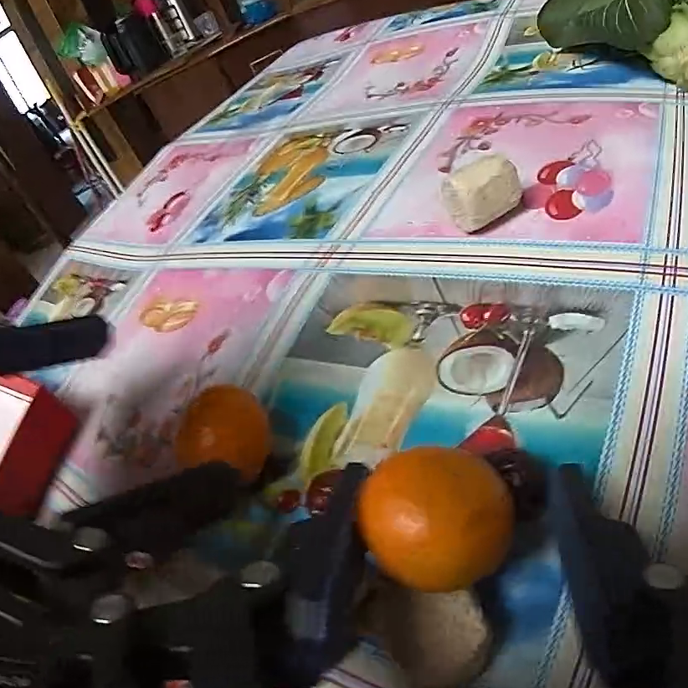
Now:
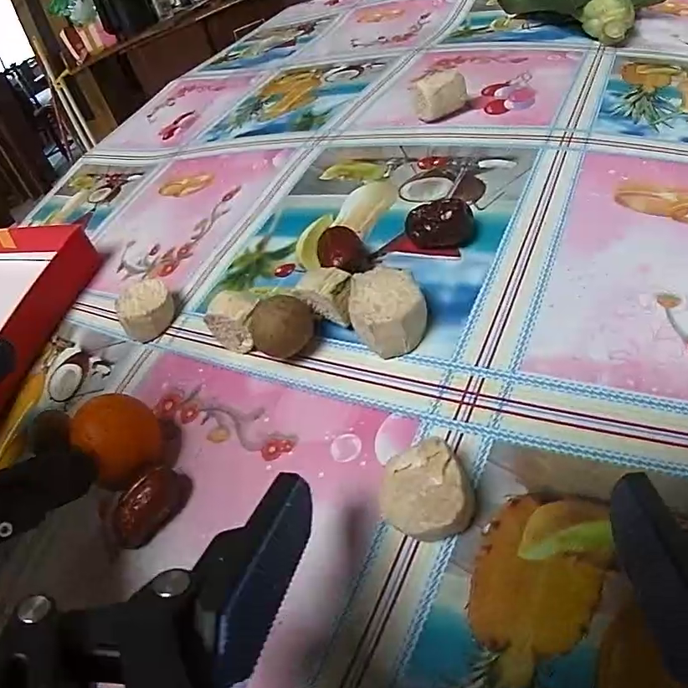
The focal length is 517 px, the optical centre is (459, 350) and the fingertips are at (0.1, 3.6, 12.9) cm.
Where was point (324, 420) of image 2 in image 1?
out of view
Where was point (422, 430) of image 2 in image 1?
out of view
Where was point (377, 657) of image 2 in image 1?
out of view
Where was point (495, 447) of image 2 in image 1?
out of view
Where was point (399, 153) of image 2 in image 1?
[433, 293]
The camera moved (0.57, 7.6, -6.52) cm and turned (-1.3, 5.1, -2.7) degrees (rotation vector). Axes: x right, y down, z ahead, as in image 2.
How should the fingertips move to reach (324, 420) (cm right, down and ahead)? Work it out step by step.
Match in image 1: out of view, so can't triangulate
Depth: about 16.0 cm
Right of the camera = (x - centre x) * depth / focal length = (324 - 459) * 16.0 / 517 = -4.2 cm
Down from the camera = (y - centre y) * depth / focal length = (420 - 350) * 16.0 / 517 = 2.2 cm
From the fingertips = (right, down, depth) - fingertips = (-4.2, 2.2, 16.0) - (0.1, 3.6, 12.9) = (-4.3, -1.4, 3.1) cm
Between the fingers? no
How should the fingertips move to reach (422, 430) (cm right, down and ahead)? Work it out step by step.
Match in image 1: out of view, so can't triangulate
Depth: about 15.2 cm
Right of the camera = (x - centre x) * depth / focal length = (422 - 459) * 15.2 / 517 = -1.1 cm
Down from the camera = (y - centre y) * depth / focal length = (430 - 350) * 15.2 / 517 = 2.4 cm
From the fingertips = (right, down, depth) - fingertips = (-1.1, 2.4, 15.2) - (0.1, 3.6, 12.9) = (-1.2, -1.2, 2.3) cm
Between the fingers? no
